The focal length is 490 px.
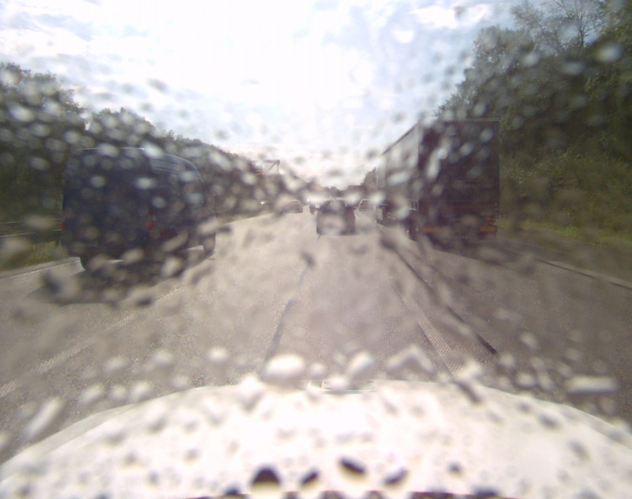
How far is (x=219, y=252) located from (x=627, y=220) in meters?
15.6

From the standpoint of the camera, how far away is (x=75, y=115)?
2371 inches

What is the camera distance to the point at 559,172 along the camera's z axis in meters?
25.8

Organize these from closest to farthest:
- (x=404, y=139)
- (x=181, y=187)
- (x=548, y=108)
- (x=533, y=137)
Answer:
(x=181, y=187) → (x=404, y=139) → (x=548, y=108) → (x=533, y=137)

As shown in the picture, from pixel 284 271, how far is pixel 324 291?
2.46 m

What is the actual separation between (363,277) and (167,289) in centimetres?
352

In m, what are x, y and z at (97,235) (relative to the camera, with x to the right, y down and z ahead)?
(-4.06, -0.28, 9.23)

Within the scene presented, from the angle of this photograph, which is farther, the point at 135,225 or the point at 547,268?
the point at 547,268

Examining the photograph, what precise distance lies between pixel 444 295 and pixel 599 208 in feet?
55.8

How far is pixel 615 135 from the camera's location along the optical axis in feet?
74.5

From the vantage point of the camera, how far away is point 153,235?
32.6 ft

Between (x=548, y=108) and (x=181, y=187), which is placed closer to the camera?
(x=181, y=187)

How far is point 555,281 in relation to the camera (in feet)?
28.4

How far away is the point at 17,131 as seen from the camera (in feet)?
180

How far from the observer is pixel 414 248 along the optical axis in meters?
15.1

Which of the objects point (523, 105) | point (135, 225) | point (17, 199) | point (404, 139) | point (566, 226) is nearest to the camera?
point (135, 225)

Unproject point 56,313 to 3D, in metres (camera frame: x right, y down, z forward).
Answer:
(-3.53, 0.83, 6.92)

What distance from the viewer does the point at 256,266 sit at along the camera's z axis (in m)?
11.1

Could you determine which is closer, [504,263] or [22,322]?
[22,322]

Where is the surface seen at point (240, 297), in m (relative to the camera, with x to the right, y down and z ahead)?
(-1.15, 0.70, 7.65)

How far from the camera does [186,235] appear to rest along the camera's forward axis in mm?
12166

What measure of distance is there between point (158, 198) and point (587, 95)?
81.5 feet

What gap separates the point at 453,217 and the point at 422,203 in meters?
1.11
